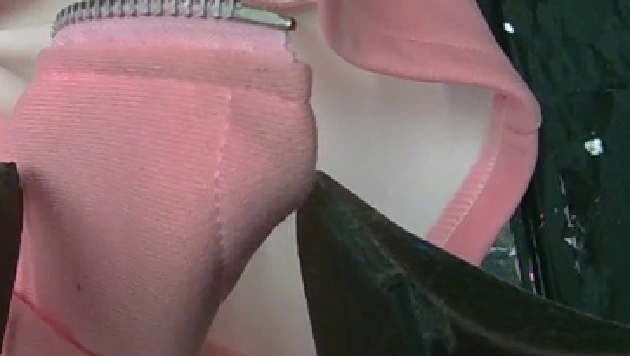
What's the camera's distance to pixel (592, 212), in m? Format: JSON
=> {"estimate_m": 0.294}
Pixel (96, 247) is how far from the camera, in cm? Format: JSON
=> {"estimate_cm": 13.9}
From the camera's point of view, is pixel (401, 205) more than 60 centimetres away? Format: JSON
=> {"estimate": false}
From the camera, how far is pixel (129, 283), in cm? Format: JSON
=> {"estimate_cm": 13.9}
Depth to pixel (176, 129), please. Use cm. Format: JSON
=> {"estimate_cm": 12.9}
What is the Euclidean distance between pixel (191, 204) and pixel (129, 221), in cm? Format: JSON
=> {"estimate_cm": 1.4}
